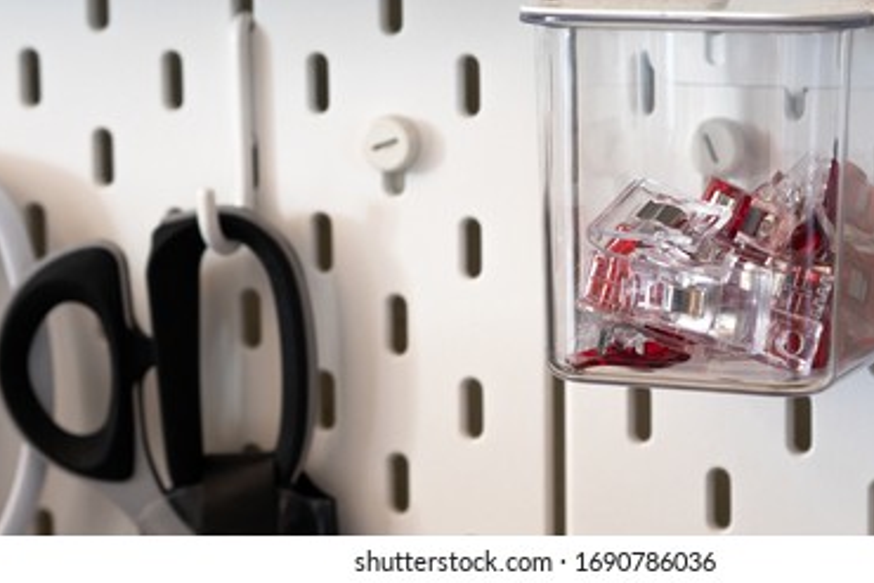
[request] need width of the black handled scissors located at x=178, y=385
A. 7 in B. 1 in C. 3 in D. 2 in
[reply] C
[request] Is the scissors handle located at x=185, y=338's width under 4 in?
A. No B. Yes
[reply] B
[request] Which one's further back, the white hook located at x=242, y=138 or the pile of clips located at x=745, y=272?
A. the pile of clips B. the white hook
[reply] B
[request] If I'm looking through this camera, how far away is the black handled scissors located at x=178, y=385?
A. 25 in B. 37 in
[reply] B
